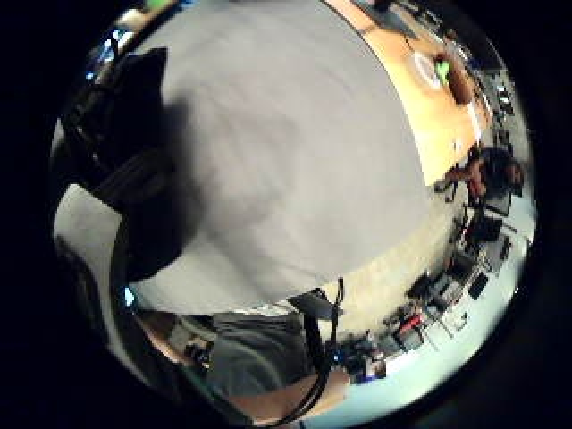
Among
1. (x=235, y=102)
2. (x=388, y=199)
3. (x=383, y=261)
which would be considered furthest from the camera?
(x=383, y=261)

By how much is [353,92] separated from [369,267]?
1.686m

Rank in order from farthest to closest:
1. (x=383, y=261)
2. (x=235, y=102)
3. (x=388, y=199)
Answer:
(x=383, y=261) → (x=388, y=199) → (x=235, y=102)

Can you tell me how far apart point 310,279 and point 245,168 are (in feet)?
0.731

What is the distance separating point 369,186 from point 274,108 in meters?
0.186

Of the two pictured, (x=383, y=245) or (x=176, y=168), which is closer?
(x=176, y=168)

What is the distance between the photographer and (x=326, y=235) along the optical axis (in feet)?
0.707

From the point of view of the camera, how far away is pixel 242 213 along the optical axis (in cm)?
18.7

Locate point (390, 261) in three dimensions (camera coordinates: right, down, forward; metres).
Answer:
(1.211, 0.794, 1.302)

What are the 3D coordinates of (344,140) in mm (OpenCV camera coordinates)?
(80, -80, 184)

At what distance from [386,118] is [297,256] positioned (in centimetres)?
27.6

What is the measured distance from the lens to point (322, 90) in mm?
162

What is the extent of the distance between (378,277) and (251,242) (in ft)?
6.133

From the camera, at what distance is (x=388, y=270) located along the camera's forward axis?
4.348ft

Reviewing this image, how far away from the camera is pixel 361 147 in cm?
18.9

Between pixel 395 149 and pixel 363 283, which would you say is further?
pixel 363 283

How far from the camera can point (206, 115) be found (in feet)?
0.475

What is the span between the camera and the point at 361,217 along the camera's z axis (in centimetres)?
21.8

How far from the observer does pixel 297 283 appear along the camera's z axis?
0.757 feet

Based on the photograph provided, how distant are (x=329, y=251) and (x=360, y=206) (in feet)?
0.303

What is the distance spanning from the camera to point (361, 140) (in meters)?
0.187

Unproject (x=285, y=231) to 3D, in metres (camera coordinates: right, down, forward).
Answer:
(-0.006, 0.054, 0.204)
